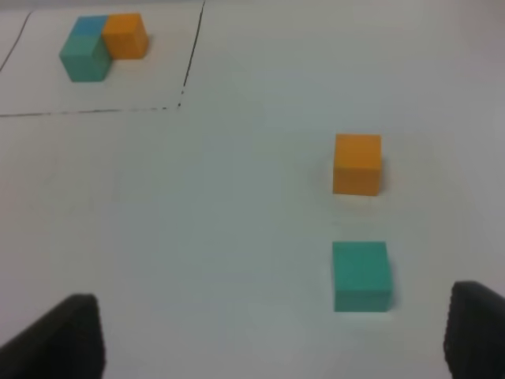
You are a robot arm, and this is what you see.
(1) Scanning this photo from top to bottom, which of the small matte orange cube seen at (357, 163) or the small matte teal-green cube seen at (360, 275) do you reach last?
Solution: the small matte teal-green cube
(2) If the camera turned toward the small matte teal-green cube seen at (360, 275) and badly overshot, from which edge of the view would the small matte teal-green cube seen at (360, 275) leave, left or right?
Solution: left
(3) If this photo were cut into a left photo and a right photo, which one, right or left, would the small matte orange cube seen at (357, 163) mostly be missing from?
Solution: left
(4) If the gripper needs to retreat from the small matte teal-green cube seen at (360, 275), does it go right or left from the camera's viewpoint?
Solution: left
